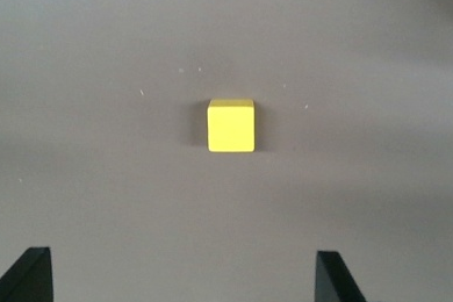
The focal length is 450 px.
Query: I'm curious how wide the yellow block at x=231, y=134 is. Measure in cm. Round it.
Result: 5
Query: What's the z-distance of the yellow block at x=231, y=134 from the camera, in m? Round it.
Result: 0.49
